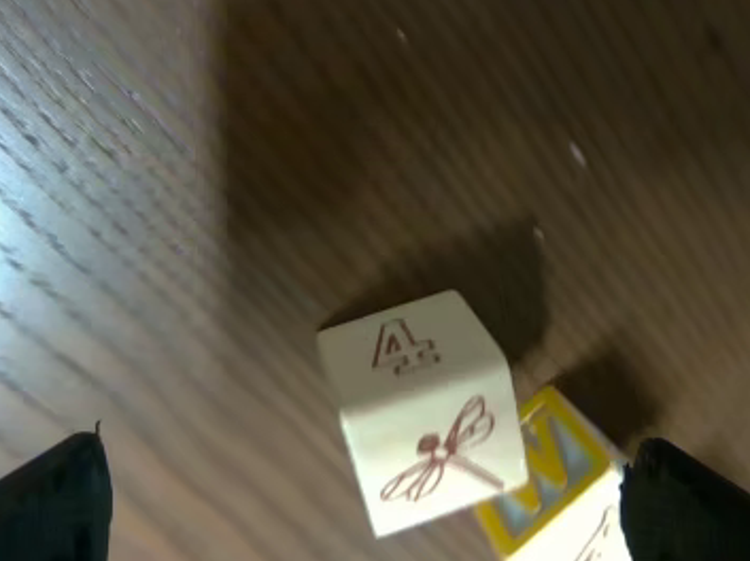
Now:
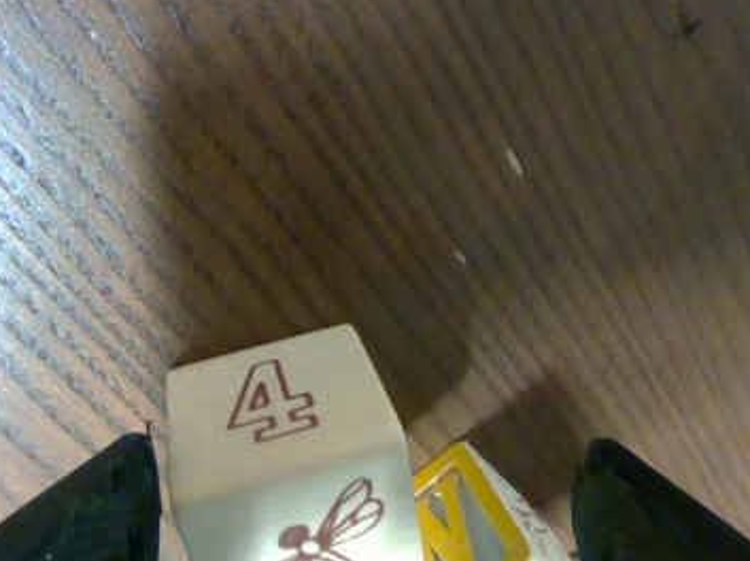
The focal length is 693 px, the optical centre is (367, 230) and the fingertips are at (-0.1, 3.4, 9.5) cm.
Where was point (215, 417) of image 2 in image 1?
[361, 359]
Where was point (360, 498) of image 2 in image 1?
[476, 412]
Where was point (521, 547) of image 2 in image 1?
[602, 459]
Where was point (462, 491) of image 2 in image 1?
[551, 425]
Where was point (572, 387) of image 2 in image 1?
[638, 339]
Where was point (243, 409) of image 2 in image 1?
[381, 353]
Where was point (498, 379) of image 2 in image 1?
[574, 334]
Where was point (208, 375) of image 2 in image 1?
[349, 332]
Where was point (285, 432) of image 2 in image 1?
[416, 367]
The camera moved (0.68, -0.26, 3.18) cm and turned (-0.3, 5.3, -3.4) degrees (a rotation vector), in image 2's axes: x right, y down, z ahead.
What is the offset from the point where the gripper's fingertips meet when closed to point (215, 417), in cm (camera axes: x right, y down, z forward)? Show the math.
In image 1: (361, 359)
Lens distortion: small
Corrected for the turn = (361, 359) rotated by (0.3, -5.3, 3.4) degrees = (289, 353)
Parallax in x = 289 − 215 = 74 px
Pixels from centre = 289 − 367 = -78 px
Depth = (focal length × move right − pixels from centre × move ahead) / parallax = (693 × 0.68 − (-78) × 3.18) / 74 = (471.24 − (-248.04)) / 74 = 719.28 / 74 = 9.7 cm
Right of the camera = (x − centre x) × depth / focal length = (215 − 367) × 9.7 / 693 = -2.1 cm
Down from the camera = (y − centre y) × depth / focal length = (417 − 230) × 9.7 / 693 = 2.6 cm
From the fingertips = (right, down, depth) − fingertips = (-2.1, 2.6, 9.7) − (-0.1, 3.4, 9.5) = (-2.0, -0.8, 0.2) cm
Is that point where the fingertips would close? maybe
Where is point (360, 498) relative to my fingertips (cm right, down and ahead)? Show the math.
In image 1: (476, 412)
Lens distortion: small
Corrected for the turn = (476, 412) rotated by (0.3, -5.3, 3.4) degrees = (400, 411)
Parallax in y = 411 − 498 = -87 px
Pixels from centre = 411 − 230 = 181 px
Depth = (focal length × move down − pixels from centre × move ahead) / parallax = (693 × (-0.26) − 181 × 3.18) / (-87) = (-180.18 − 575.58) / (-87) = -755.76 / (-87) = 8.7 cm
Right of the camera = (x − centre x) × depth / focal length = (360 − 367) × 8.7 / 693 = -0.1 cm
Down from the camera = (y − centre y) × depth / focal length = (498 − 230) × 8.7 / 693 = 3.4 cm
From the fingertips = (right, down, depth) − fingertips = (-0.1, 3.4, 8.7) − (-0.1, 3.4, 9.5) = (0.0, 0.0, -0.8) cm
Is that point where the fingertips would close? yes
